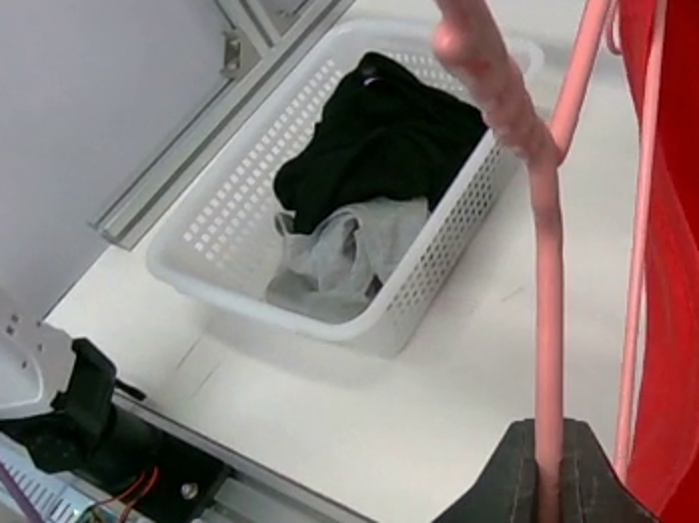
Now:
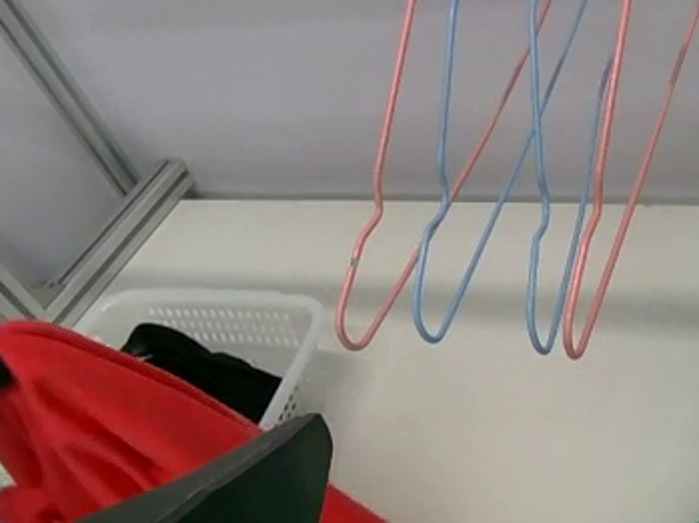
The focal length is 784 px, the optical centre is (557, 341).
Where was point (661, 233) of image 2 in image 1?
out of view
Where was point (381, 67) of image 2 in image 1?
out of view
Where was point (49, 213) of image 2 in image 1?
out of view
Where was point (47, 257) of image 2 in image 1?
out of view
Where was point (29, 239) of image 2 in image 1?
out of view
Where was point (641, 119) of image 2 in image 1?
out of view
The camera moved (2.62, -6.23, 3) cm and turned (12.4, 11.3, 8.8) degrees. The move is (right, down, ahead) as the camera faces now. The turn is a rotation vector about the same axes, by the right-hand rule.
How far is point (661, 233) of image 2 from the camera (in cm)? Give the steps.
Match in image 1: out of view, so can't triangulate
Depth by eye ≈ 86.0 cm
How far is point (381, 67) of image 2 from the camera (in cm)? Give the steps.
Match in image 1: out of view, so can't triangulate
Depth by eye ≈ 87.1 cm
